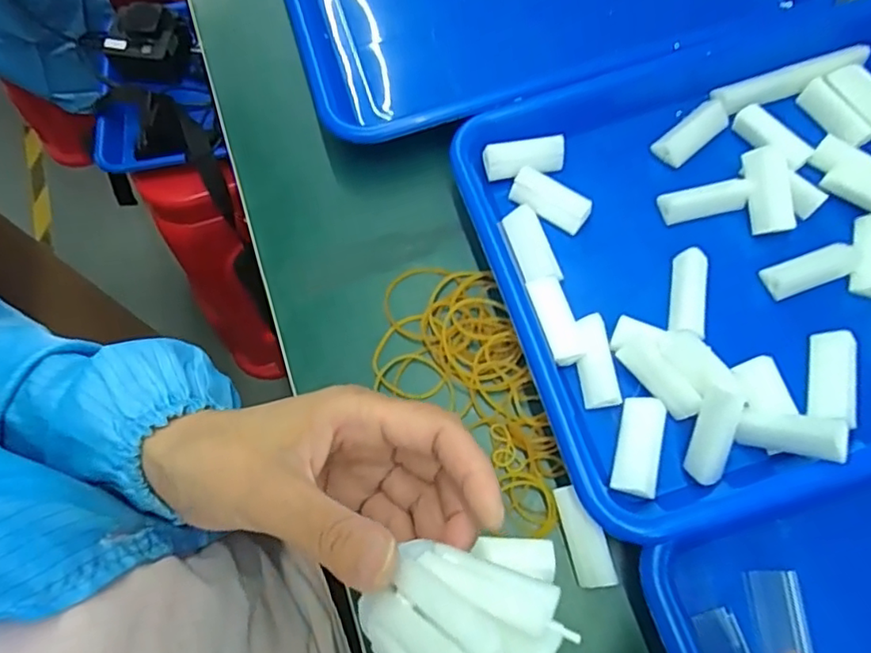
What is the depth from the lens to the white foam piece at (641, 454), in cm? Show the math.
Opposite edges: (645, 397), (631, 495)
Physical span parallel to the image plane ≈ 4.8 cm
Span in the image = √((645 - 631)² + (495 - 397)²) = 99 px
Focal length ≈ 600 px
Depth = focal length × physical span / span in the image = 600 × 4.8 / 99 = 29.1 cm
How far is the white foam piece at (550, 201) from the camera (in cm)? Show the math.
Opposite edges: (514, 179), (586, 221)
Physical span parallel to the image plane ≈ 4.8 cm
Span in the image = √((586 - 514)² + (221 - 179)²) = 83 px
Depth = focal length × physical span / span in the image = 600 × 4.8 / 83 = 34.7 cm
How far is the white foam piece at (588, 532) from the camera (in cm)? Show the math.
Opposite edges: (569, 485), (601, 588)
Physical span parallel to the image plane ≈ 5.0 cm
Span in the image = √((601 - 569)² + (588 - 485)²) = 108 px
Depth = focal length × physical span / span in the image = 600 × 5.0 / 108 = 27.8 cm
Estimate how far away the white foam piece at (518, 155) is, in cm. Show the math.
Opposite edges: (483, 163), (564, 152)
Physical span parallel to the image plane ≈ 4.8 cm
Span in the image = √((564 - 483)² + (163 - 152)²) = 82 px
Depth = focal length × physical span / span in the image = 600 × 4.8 / 82 = 35.1 cm
